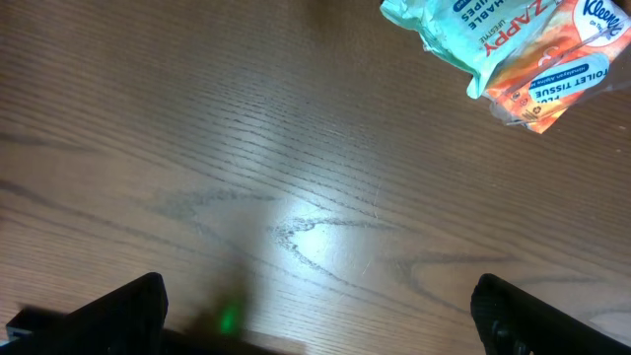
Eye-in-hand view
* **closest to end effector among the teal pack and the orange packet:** The teal pack
